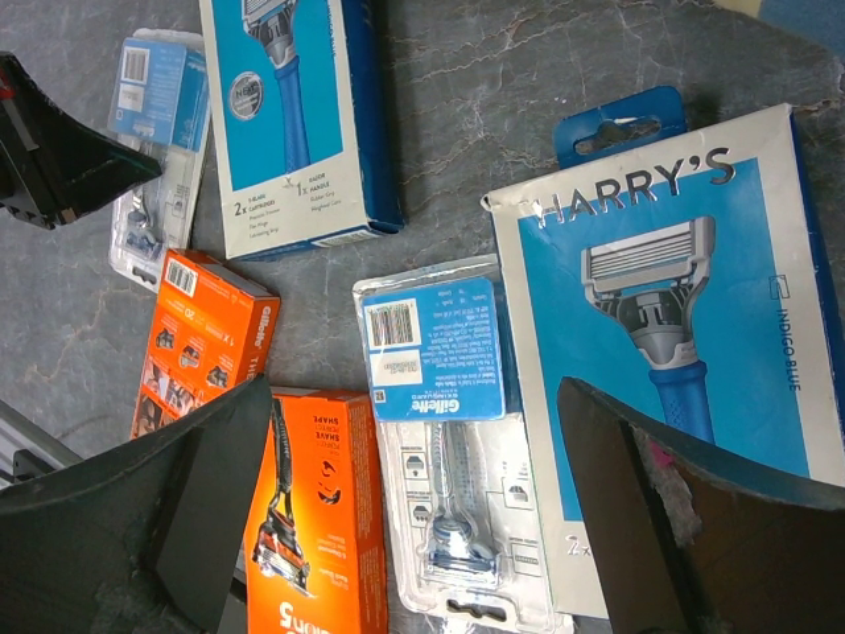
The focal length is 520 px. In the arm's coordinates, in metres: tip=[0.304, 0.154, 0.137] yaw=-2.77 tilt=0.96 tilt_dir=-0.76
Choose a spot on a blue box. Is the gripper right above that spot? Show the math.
Blue box: pixel (300, 131)
Going straight down, the gripper lands at: (523, 359)
Offset right in the picture ≈ -0.128 m
Offset up in the picture ≈ 0.122 m
Picture right, in the arm's axes = (cos(yaw), sin(yaw)) = (cos(-2.77), sin(-2.77)) = (-0.932, -0.363)
Picture up, in the arm's axes = (-sin(yaw), cos(yaw)) = (0.363, -0.932)
Move = offset right · picture right + offset up · picture up = -0.128 · (-0.932, -0.363) + 0.122 · (0.363, -0.932) = (0.164, -0.067) m
New position = tip + move = (0.304, 0.154) + (0.164, -0.067) = (0.468, 0.087) m
Length of the move = √(0.164² + (-0.067)²) = 0.177 m
Lined up (within 0.02 m)? 0.177 ≥ 0.02, so no
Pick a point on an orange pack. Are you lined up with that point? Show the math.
Orange pack: pixel (213, 329)
Going straight down, the gripper lands at: (523, 359)
Offset right in the picture ≈ -0.221 m
Offset up in the picture ≈ 0.009 m
Picture right, in the arm's axes = (cos(yaw), sin(yaw)) = (cos(-2.77), sin(-2.77)) = (-0.932, -0.363)
Picture up, in the arm's axes = (-sin(yaw), cos(yaw)) = (0.363, -0.932)
Move = offset right · picture right + offset up · picture up = -0.221 · (-0.932, -0.363) + 0.009 · (0.363, -0.932) = (0.209, 0.072) m
New position = tip + move = (0.304, 0.154) + (0.209, 0.072) = (0.513, 0.226) m
Length of the move = √(0.209² + 0.072²) = 0.221 m
Lined up (within 0.02 m)? 0.221 ≥ 0.02, so no
